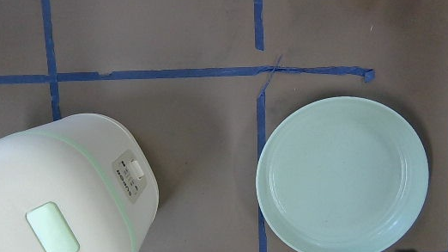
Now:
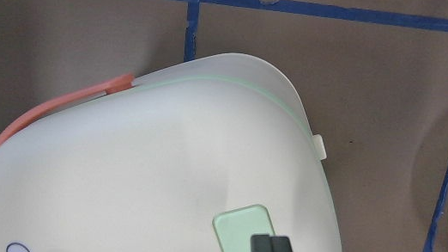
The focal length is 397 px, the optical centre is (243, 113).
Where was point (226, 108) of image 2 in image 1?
[26, 149]
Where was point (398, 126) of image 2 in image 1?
[215, 146]
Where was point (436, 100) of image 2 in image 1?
[236, 123]
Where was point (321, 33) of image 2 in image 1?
[146, 89]
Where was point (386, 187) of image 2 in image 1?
[219, 192]
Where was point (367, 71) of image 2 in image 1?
[184, 111]
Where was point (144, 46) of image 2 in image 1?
[23, 118]
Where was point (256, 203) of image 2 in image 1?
[48, 201]
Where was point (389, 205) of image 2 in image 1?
[225, 206]
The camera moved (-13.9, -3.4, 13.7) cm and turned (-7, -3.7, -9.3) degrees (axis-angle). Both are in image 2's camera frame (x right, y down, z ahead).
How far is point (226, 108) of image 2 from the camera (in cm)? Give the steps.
Same point in image 1: (26, 149)
Lens distortion: small
Without the rotation = (26, 149) rotated by (7, 3.7, 9.3) degrees = (59, 68)
Disparity in x = 59 - 226 = -167 px
Pixels from centre = 59 - 243 = -184 px
Depth = (focal length * move right - pixels from centre * move ahead) / disparity = (397 * (-13.9) - (-184) * 13.7) / (-167) = (-5518.3 - (-2520.8)) / (-167) = -2997.5 / (-167) = 17.9 cm
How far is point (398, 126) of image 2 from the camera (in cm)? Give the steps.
Same point in image 1: (215, 146)
Lens distortion: small
Without the rotation = (215, 146) rotated by (7, 3.7, 9.3) degrees = (240, 95)
Disparity in x = 240 - 398 = -158 px
Pixels from centre = 240 - 243 = -3 px
Depth = (focal length * move right - pixels from centre * move ahead) / disparity = (397 * (-13.9) - (-3) * 13.7) / (-158) = (-5518.3 - (-41.1)) / (-158) = -5477.2 / (-158) = 34.7 cm
